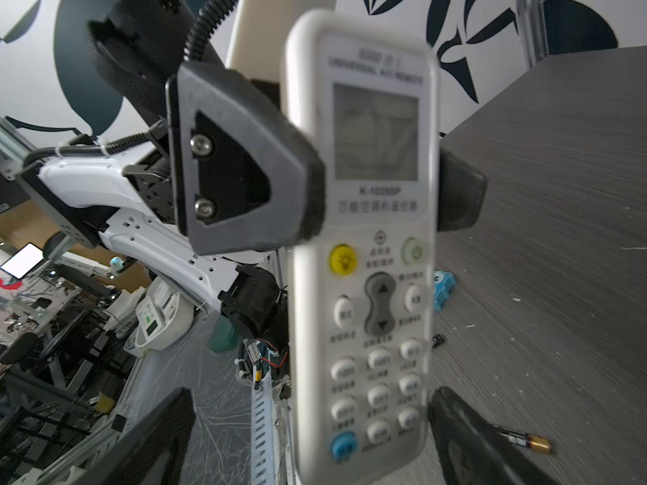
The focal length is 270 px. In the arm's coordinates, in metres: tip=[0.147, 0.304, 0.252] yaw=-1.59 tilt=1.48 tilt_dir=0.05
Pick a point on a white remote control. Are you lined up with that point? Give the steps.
White remote control: at (358, 73)
Spot straight below the gripper: below the picture
Error right in the picture ≈ 0.060 m
Error up in the picture ≈ 0.030 m
Picture right, in the arm's axes = (cos(yaw), sin(yaw)) = (cos(-1.59), sin(-1.59)) = (-0.019, -1.000)
Picture up, in the arm's axes = (-sin(yaw), cos(yaw)) = (1.000, -0.019)
Move = error right · picture right + error up · picture up = 0.060 · (-0.019, -1.000) + 0.030 · (1.000, -0.019) = (0.029, -0.061) m
Target = tip + move = (0.147, 0.304) + (0.029, -0.061) = (0.176, 0.243) m
Distance to move = √(0.029² + (-0.061)²) = 0.068 m
Lined up (within 0.02 m)? 0.068 ≥ 0.02, so no
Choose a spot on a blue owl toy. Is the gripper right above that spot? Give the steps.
Blue owl toy: at (445, 280)
Spot straight below the gripper: below the picture
Error right in the picture ≈ 0.072 m
Error up in the picture ≈ 0.227 m
Picture right, in the arm's axes = (cos(yaw), sin(yaw)) = (cos(-1.59), sin(-1.59)) = (-0.019, -1.000)
Picture up, in the arm's axes = (-sin(yaw), cos(yaw)) = (1.000, -0.019)
Move = error right · picture right + error up · picture up = 0.072 · (-0.019, -1.000) + 0.227 · (1.000, -0.019) = (0.226, -0.076) m
Target = tip + move = (0.147, 0.304) + (0.226, -0.076) = (0.373, 0.228) m
Distance to move = √(0.226² + (-0.076)²) = 0.238 m
Lined up (within 0.02 m)? 0.238 ≥ 0.02, so no
